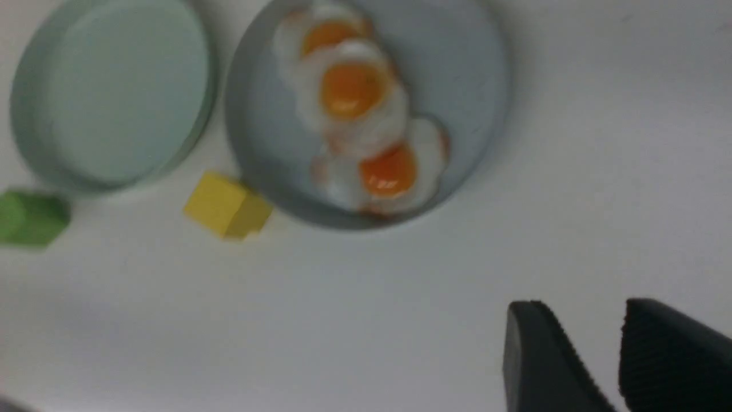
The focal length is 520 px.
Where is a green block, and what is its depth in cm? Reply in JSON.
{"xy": [31, 217], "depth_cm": 37.7}
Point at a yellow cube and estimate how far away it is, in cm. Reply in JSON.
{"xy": [226, 204], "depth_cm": 32.5}
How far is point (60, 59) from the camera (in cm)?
44.3
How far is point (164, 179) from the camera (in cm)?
38.9
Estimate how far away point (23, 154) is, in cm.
40.5
